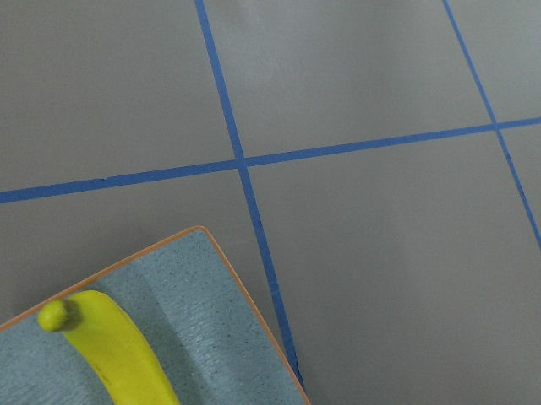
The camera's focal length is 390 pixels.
Ranking pixel (428, 224) and pixel (161, 388) by distance from the camera, which comes out farther?

pixel (428, 224)

Taking 0.2 m as the threshold, is pixel (405, 235) beyond it from the camera?

yes

How far does the camera sit from pixel (281, 88) in meters? Round it.

around 0.46 m

From the camera, how far is pixel (436, 381) in meters? Round it.

around 0.43 m

Looking at this photo, what's the depth of pixel (210, 20) in meters? Round it.

around 0.45 m

What's the distance to pixel (426, 169) from the camera position in meters? Round it.

around 0.51 m

what is distance between pixel (281, 88) and pixel (161, 388)
Measure in meters. Round it.

around 0.33 m

